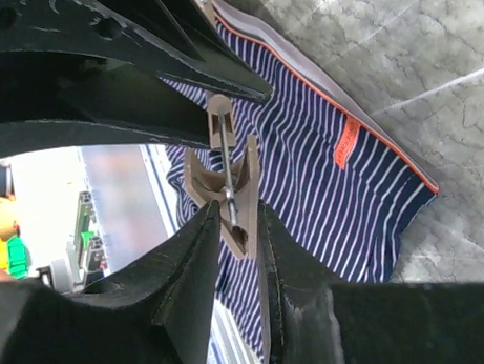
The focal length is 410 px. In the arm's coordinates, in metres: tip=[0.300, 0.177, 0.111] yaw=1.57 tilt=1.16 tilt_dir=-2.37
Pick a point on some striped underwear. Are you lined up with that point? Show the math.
Striped underwear: at (344, 189)
Going straight down, the gripper lands at: (411, 182)
Error right in the picture ≈ -0.047 m
Error up in the picture ≈ -0.013 m
Picture right, in the arm's axes = (cos(yaw), sin(yaw)) = (cos(1.57), sin(1.57)) = (0.001, 1.000)
Picture up, in the arm's axes = (-sin(yaw), cos(yaw)) = (-1.000, 0.001)
Move = error right × picture right + error up × picture up = -0.047 × (0.001, 1.000) + (-0.013) × (-1.000, 0.001) = (0.013, -0.047) m
New position = tip + move = (0.300, 0.177) + (0.013, -0.047) = (0.313, 0.130) m
Distance to move = √(0.013² + (-0.047)²) = 0.049 m
Lined up (within 0.02 m)? 0.049 ≥ 0.02, so no
